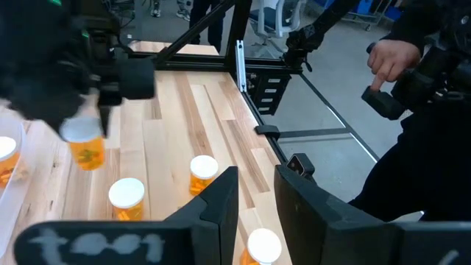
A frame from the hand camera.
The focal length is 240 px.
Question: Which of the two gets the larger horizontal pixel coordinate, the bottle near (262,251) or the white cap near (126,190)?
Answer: The bottle

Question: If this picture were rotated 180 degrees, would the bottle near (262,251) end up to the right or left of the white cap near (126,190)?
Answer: Left

